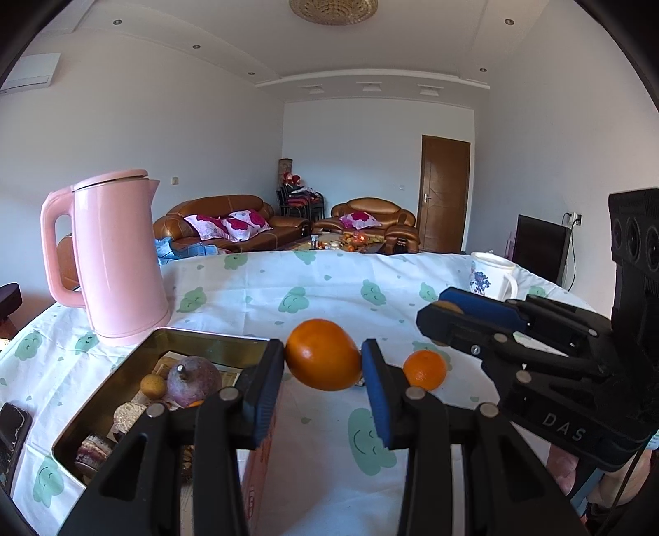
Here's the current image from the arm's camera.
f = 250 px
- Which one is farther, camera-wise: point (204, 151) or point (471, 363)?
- My answer is point (204, 151).
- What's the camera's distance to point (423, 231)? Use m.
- 4.11 metres, roughly.
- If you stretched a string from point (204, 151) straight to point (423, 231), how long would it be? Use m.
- Approximately 3.68 metres.
